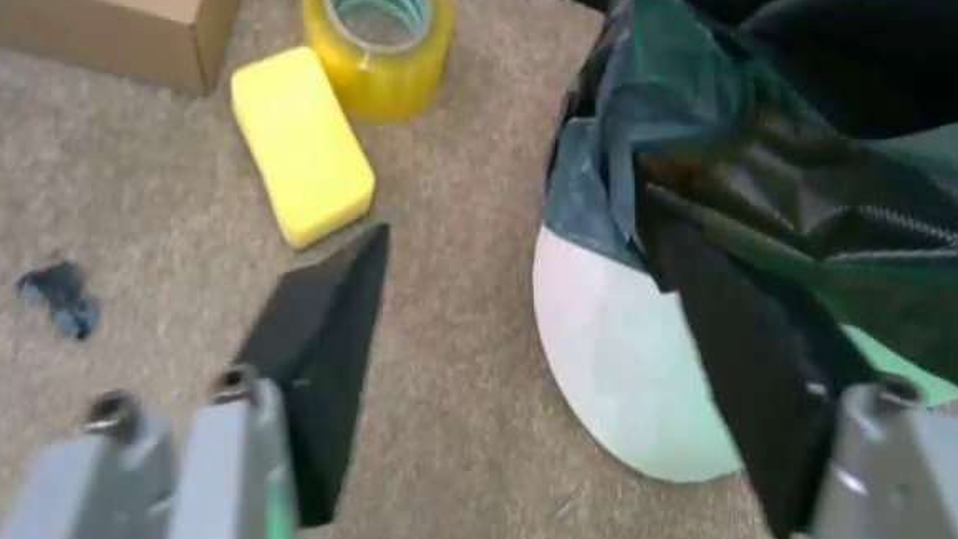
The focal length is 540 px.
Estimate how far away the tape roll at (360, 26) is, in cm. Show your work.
True size ≈ 11.8 cm
Endpoints: (304, 26), (451, 26)
Size in the image = 451 - 304 = 147 px
Distance from the camera = focal length × true size / size in the image = 540 × 11.8 / 147 = 43.3 cm
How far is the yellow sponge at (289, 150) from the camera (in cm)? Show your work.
True size ≈ 6.6 cm
Endpoints: (257, 163), (348, 127)
Size in the image = √((348 - 257)² + (163 - 127)²) = 98 px
Distance from the camera = focal length × true size / size in the image = 540 × 6.6 / 98 = 36.4 cm
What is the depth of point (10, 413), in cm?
30.6
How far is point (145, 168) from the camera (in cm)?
37.6
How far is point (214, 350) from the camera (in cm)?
34.8
